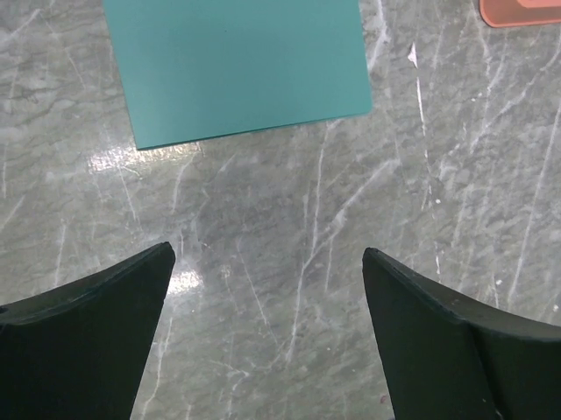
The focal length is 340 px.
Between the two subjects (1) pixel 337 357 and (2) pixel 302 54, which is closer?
(2) pixel 302 54

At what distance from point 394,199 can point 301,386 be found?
9.16 inches

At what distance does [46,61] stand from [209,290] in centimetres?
24.7

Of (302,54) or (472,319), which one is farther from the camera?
(302,54)

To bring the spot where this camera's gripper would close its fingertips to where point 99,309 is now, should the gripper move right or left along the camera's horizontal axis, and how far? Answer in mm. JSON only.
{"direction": "left", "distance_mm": 42}

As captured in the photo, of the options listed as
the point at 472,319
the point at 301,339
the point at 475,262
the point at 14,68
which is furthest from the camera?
the point at 475,262

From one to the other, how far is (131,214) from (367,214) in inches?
9.39

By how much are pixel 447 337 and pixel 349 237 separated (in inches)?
11.76

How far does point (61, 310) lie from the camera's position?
7.7 centimetres

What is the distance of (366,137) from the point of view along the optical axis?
36.0 cm

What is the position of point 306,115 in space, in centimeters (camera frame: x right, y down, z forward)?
(2.7, -9.6, 34.2)

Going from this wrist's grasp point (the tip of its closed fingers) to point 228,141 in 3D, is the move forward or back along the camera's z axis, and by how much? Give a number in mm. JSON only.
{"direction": "forward", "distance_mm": 179}

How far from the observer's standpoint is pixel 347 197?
0.364m

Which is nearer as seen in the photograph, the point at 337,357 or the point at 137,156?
the point at 137,156

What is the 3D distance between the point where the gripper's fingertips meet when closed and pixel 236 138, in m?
0.204

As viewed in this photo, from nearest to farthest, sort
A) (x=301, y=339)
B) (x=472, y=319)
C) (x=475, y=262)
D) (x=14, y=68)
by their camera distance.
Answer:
(x=472, y=319), (x=14, y=68), (x=301, y=339), (x=475, y=262)

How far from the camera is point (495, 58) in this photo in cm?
38.5

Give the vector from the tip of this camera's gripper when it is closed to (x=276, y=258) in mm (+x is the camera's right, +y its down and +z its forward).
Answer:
(3, 30, 205)

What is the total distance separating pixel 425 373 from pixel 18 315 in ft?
0.308

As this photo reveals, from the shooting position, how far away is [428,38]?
0.362 metres

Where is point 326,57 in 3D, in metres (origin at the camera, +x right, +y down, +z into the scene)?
(0.047, -0.154, 0.339)

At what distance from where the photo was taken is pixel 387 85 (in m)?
0.358

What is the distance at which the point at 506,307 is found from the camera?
17.13 inches

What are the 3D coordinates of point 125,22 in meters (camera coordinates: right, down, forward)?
(-0.132, -0.163, 0.291)

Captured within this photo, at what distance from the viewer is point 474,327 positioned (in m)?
0.064

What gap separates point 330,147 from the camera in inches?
13.87

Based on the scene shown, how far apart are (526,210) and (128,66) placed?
474 mm
